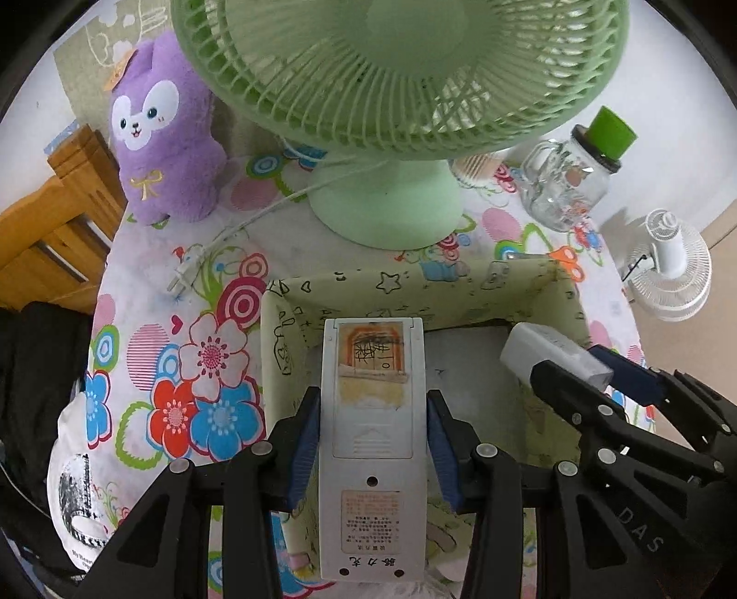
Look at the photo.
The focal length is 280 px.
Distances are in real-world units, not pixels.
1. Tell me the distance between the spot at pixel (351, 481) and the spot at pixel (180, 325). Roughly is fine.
About 21 cm.
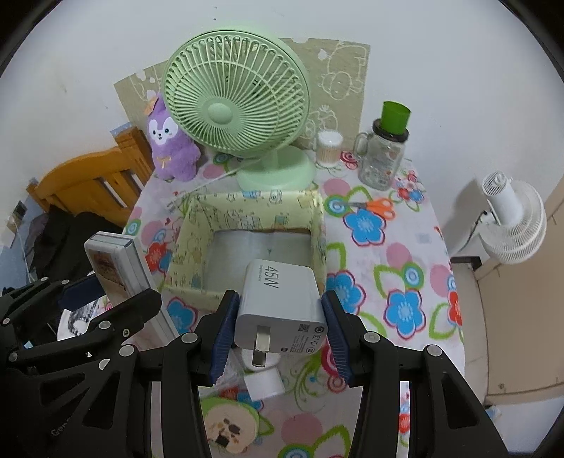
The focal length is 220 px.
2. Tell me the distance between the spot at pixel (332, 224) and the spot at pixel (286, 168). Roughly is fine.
About 16 cm.
